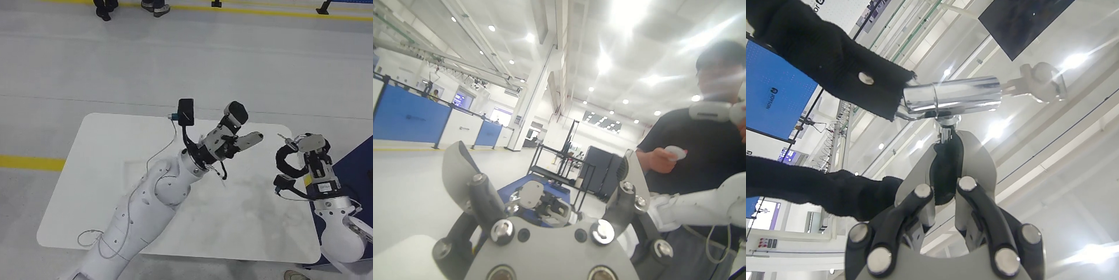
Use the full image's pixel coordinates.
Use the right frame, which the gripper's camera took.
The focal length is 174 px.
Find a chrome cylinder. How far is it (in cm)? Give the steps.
Pixel: (952, 97)
Edge pixels: (945, 80), (950, 115)
Span in the image = √((950 − 945)² + (115 − 80)²) = 35 px
True span ≈ 2.1 cm
Depth = focal length × true span ÷ span in the image = 174 × 2.1 ÷ 35 = 10.4 cm
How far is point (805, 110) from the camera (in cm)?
295.6
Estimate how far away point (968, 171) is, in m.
0.10
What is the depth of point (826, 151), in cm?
602.9
